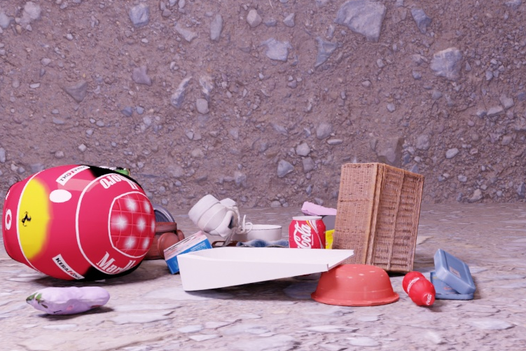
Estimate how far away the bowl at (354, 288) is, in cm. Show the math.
Opposite edges: (310, 295), (398, 295)
Real size across the view: about 12.9 cm
Size in pixels = 398 - 310 = 88 px
Focal length: about 640 px
Distance from the camera = focal length * real size / size in pixels = 640 * 12.9 / 88 = 93.8 cm
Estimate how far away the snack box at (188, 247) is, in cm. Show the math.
Opposite edges: (166, 264), (208, 239)
Real size across the view: about 9.4 cm
Size in pixels = sqrt((208 - 166)^2 + (264 - 239)^2) = 49 px
Distance from the camera = focal length * real size / size in pixels = 640 * 9.4 / 49 = 122.8 cm
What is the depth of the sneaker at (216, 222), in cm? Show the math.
Opposite edges: (201, 198), (239, 231)
Real size across the view: about 10.3 cm
Size in pixels = sqrt((239 - 201)^2 + (231 - 198)^2) = 50 px
Distance from the camera = focal length * real size / size in pixels = 640 * 10.3 / 50 = 131.8 cm
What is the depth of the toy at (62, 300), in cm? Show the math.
Opposite edges: (26, 300), (109, 298)
Real size across the view: about 11.1 cm
Size in pixels = sqrt((109 - 26)^2 + (300 - 298)^2) = 83 px
Distance from the camera = focal length * real size / size in pixels = 640 * 11.1 / 83 = 85.6 cm
